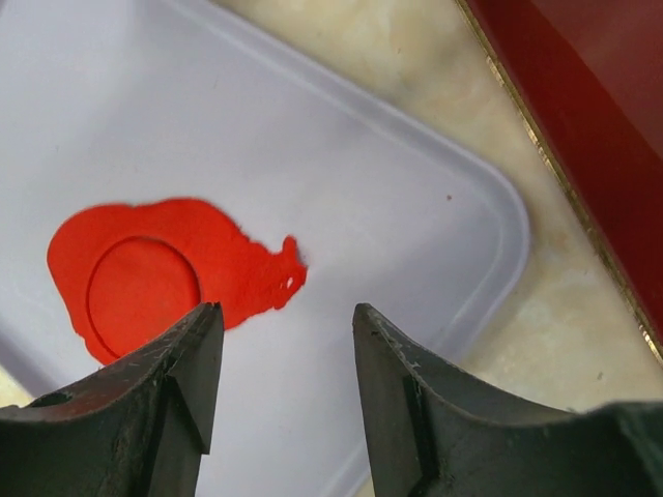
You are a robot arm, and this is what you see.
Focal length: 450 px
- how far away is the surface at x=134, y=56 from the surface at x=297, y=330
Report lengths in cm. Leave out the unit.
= 16.1
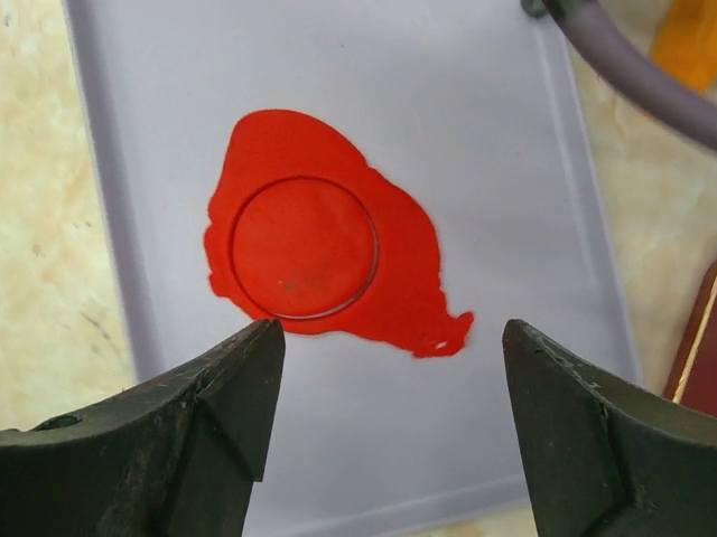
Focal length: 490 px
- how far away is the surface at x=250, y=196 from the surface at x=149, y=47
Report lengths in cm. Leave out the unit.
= 8.6
